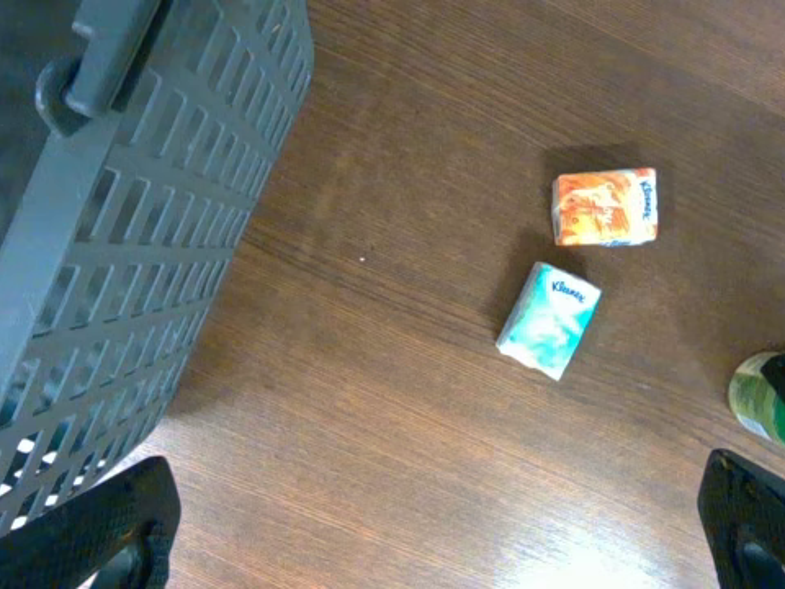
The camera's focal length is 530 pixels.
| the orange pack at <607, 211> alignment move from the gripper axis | 4.8 inches right, then 1.8 inches down |
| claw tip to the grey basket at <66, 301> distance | 6.8 inches |
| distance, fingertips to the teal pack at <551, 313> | 12.1 inches |
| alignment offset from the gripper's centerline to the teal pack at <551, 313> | 3.2 inches right, then 4.4 inches down |
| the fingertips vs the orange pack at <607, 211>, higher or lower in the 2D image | lower |
